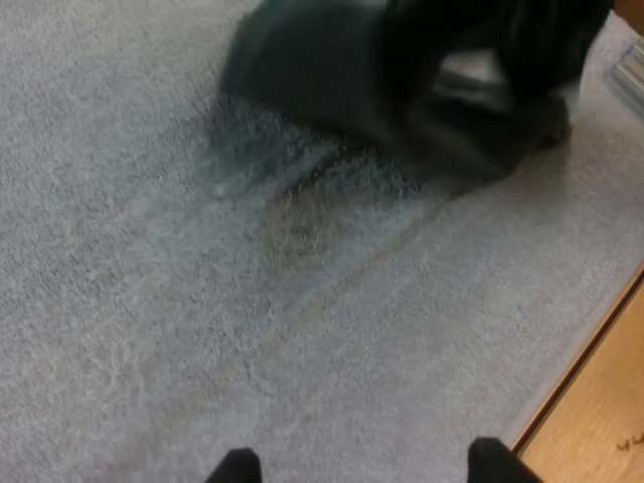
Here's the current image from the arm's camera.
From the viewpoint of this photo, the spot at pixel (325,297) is 0.343 m away.
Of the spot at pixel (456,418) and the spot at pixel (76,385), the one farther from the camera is the spot at pixel (456,418).
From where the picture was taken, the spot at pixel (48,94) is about 0.337 m away.
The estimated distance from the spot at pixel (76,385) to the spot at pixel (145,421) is 0.036 m.
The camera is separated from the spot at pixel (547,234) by 0.408 m.
